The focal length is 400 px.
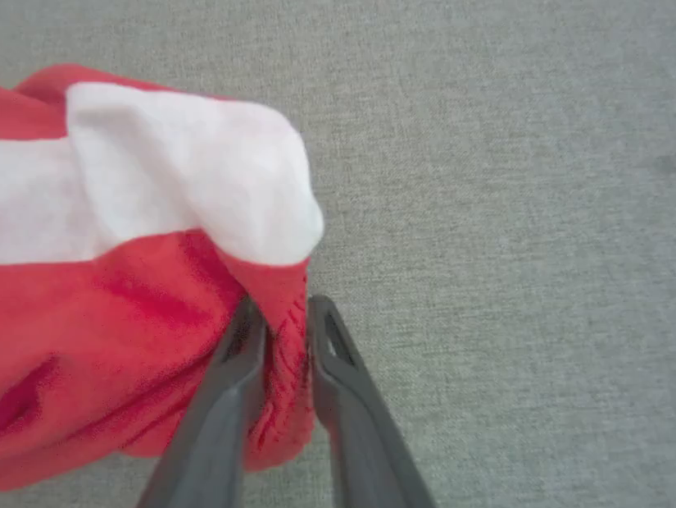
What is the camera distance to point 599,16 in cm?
17.8

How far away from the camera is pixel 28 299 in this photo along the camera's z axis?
0.10m

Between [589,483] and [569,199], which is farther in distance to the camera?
[569,199]

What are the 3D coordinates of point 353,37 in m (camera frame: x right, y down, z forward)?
(0.006, -0.088, 0.170)

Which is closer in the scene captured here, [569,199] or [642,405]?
[642,405]

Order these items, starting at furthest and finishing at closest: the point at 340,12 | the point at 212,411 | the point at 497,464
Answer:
the point at 340,12 → the point at 497,464 → the point at 212,411

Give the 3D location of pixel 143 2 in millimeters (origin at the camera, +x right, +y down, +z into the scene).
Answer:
(-91, -119, 181)

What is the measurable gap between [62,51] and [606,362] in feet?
0.80

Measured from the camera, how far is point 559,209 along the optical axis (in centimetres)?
14.5

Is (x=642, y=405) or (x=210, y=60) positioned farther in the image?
(x=210, y=60)

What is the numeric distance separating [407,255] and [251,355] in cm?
7.3

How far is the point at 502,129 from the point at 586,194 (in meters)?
0.04

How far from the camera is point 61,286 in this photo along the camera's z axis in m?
0.10

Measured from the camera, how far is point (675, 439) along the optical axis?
0.406 feet

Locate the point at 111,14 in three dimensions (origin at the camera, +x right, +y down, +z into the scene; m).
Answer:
(-0.106, -0.114, 0.179)

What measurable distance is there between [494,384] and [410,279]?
3.8 centimetres

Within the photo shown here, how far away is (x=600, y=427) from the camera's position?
123 mm

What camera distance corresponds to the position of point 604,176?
15.0 cm

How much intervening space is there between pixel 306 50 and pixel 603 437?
0.17 meters

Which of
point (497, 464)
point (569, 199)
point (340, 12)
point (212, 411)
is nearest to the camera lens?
point (212, 411)

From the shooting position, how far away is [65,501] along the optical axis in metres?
0.11

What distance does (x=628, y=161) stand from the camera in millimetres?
153

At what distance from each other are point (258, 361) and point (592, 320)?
0.11 m
